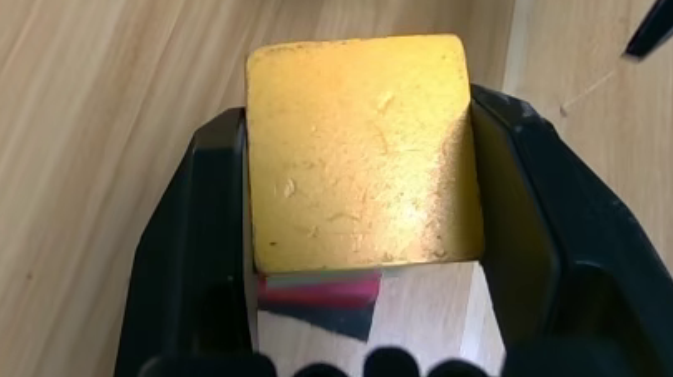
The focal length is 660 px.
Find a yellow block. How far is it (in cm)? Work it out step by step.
Pixel: (361, 141)
Opposite edges: (355, 39), (369, 266)
Size in pixels = sqrt((369 - 355)**2 + (266 - 39)**2) = 227 px
True size ~ 4.0 cm
Depth = focal length * true size / size in pixels = 660 * 4.0 / 227 = 11.6 cm
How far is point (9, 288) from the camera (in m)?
0.229
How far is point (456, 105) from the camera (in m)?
0.117
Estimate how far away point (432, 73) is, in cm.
11.9
